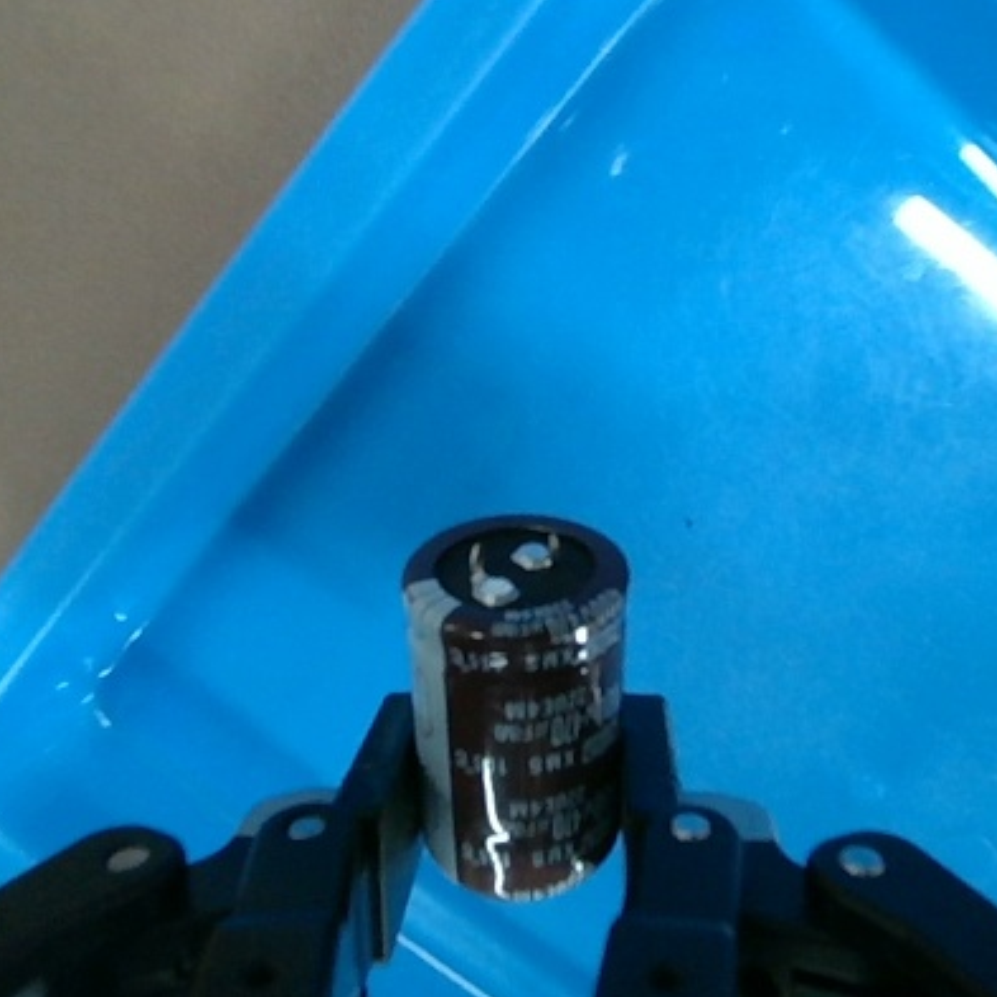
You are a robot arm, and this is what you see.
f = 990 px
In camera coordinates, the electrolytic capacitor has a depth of 12.5 centimetres.
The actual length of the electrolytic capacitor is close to 5.2 centimetres.
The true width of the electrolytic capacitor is 2.8 centimetres.
